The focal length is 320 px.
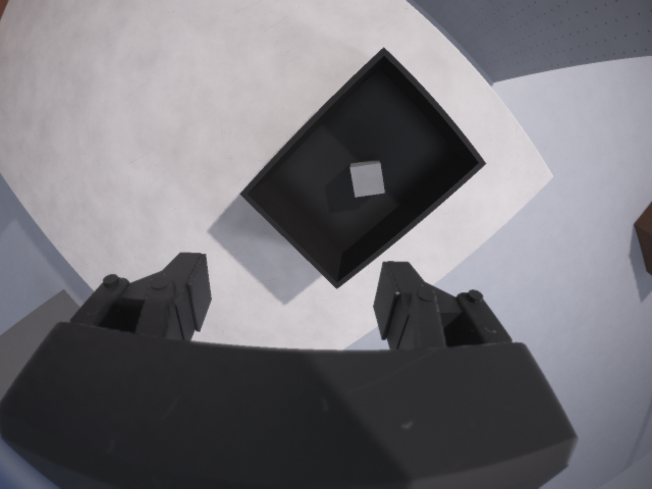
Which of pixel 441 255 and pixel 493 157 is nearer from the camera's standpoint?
pixel 493 157

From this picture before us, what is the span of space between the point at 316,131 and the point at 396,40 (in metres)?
0.147

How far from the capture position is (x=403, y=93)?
0.328 metres

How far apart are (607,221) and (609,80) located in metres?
0.603

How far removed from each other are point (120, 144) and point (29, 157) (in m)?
0.268

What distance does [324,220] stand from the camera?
1.303 feet

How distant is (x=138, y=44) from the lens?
32.8 centimetres

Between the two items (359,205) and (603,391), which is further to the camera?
(603,391)

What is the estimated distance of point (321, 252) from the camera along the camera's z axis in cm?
36.3

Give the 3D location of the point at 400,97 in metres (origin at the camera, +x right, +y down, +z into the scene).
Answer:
(0.089, -0.166, 0.332)

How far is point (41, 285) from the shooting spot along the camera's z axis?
5.220 ft

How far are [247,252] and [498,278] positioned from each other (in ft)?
3.799

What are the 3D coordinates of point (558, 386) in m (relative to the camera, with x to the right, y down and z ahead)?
(1.388, 0.809, 1.408)

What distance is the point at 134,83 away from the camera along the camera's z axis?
35.0 centimetres

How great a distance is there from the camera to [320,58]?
327 millimetres

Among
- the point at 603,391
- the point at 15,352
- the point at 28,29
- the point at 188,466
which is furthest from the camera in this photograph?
the point at 603,391

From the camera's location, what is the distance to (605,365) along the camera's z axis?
1.329 meters

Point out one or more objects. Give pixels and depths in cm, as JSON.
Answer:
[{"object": "cube", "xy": [367, 178], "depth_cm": 34.0}, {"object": "bin", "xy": [358, 136], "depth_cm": 35.4}]
